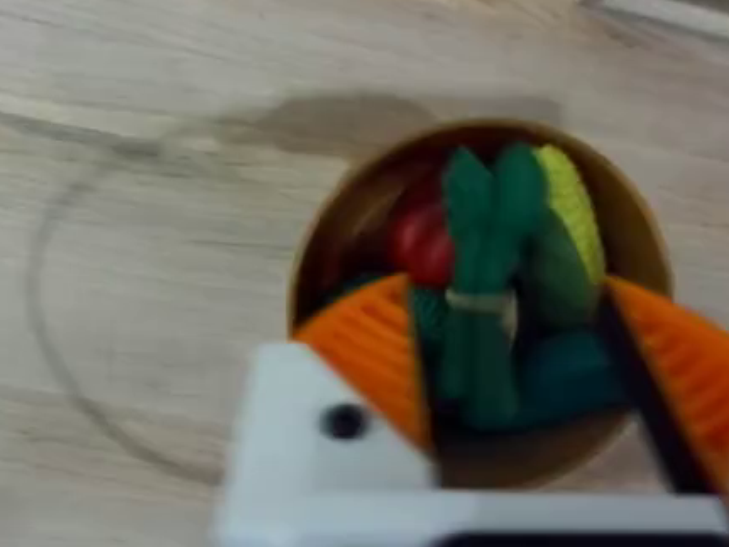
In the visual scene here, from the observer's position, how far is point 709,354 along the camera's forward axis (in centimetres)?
13.8

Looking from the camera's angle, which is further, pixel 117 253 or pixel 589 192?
pixel 117 253

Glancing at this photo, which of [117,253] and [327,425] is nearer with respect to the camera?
[327,425]

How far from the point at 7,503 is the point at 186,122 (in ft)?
0.73

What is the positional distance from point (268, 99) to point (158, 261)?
0.326ft

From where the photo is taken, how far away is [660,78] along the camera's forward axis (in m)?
0.31

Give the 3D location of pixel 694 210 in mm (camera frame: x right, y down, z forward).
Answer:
(170, -32, 320)

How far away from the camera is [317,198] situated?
313 mm

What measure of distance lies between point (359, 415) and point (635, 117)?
26.3 cm

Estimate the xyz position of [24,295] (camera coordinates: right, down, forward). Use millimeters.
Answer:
(-174, 11, 312)

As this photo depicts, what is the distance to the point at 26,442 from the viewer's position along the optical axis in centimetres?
32.0

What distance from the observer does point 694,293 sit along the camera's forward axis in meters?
0.32

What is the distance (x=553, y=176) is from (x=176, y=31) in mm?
200

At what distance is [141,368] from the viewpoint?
1.043 feet

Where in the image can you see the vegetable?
[484,287]

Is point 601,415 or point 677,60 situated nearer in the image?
point 601,415

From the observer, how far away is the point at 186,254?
313mm

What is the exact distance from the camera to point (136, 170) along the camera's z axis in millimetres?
308
